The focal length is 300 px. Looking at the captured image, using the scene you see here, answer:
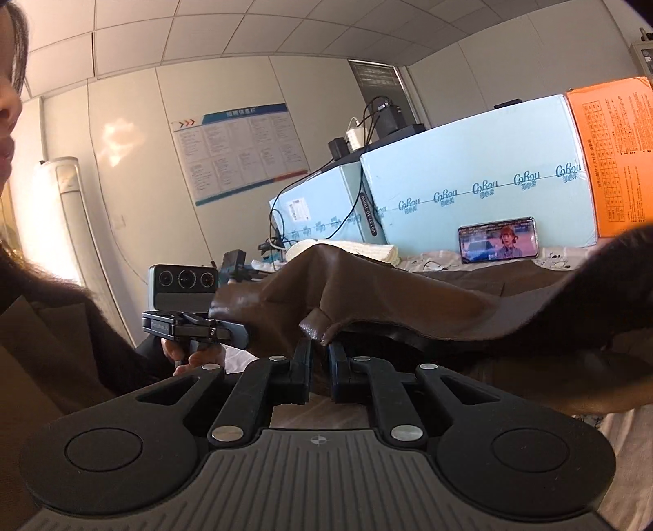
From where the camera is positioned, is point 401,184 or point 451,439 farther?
point 401,184

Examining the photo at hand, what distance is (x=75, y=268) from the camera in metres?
1.340

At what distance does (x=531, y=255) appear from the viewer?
0.451 metres

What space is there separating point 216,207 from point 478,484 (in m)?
2.538

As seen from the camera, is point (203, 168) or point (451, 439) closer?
point (451, 439)

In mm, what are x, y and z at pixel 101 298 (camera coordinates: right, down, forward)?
(-1264, 156, 1465)

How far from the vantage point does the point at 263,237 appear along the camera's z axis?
2.599 m

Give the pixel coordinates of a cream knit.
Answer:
(349, 246)

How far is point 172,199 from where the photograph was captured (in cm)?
216.4

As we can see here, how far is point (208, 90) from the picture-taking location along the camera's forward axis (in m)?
2.281

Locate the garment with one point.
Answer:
(388, 294)

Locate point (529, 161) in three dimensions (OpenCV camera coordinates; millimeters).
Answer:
(380, -197, 417)

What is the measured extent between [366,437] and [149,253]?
7.823ft

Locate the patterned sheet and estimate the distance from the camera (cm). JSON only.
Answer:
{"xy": [571, 255], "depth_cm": 37.6}

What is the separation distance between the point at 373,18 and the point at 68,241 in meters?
3.260

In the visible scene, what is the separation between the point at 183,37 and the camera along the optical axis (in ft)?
5.755

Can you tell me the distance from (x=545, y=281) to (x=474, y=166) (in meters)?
0.284

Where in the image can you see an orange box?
(616, 155)

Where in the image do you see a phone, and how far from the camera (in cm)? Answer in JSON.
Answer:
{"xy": [497, 240], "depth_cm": 50.0}

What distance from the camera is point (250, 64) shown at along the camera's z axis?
8.180 feet

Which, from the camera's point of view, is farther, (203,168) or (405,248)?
(203,168)

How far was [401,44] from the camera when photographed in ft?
9.774
